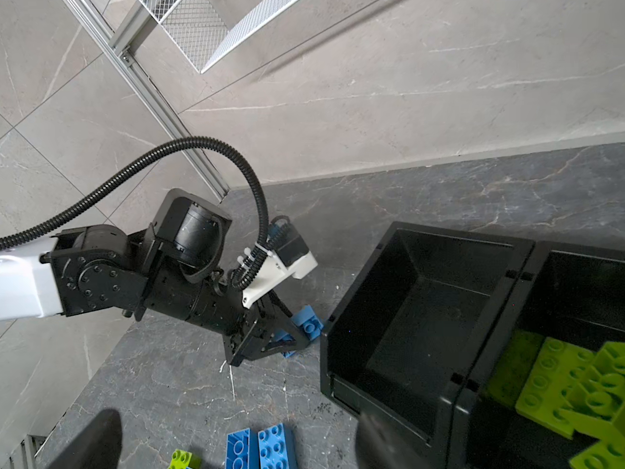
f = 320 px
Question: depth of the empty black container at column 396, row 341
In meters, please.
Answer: 0.365

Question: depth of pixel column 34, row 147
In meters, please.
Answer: 0.575

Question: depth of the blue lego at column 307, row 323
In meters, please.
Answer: 0.416

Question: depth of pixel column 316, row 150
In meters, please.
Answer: 0.668

